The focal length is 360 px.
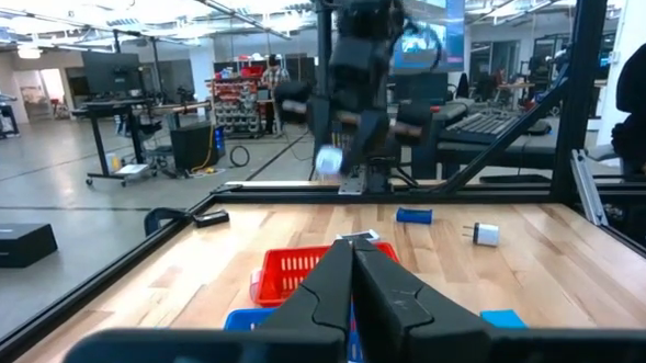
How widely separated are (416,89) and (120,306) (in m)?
1.09

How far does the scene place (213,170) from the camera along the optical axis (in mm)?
4243

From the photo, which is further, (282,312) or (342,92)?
(342,92)

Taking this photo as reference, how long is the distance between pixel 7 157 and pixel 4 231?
334.7cm

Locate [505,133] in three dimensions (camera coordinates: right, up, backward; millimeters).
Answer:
(359, 95, -705)

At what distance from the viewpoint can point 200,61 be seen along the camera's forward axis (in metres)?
4.88

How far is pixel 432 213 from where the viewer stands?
2.223 feet

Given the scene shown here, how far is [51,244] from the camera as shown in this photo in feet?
8.06

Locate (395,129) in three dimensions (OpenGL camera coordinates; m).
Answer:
(0.086, 0.061, -0.427)

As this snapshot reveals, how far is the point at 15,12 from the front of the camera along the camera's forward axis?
14.476 feet

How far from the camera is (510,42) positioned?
428.3cm

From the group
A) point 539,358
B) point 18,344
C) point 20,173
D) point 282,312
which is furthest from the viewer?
point 20,173

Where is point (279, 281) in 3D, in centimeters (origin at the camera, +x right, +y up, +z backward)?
(-5.4, -12.2, -43.0)

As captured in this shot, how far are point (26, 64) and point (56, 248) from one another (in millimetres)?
3718

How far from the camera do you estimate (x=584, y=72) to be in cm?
63.9

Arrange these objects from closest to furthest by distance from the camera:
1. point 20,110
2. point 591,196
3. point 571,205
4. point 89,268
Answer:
point 591,196
point 571,205
point 89,268
point 20,110

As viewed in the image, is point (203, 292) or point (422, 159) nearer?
point (203, 292)

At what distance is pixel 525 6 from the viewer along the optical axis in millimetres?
4157

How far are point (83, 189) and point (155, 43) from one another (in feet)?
7.21

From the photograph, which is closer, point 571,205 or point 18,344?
point 18,344

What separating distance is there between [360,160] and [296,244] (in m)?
0.23

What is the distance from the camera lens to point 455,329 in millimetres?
56

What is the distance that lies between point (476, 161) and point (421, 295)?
713 millimetres
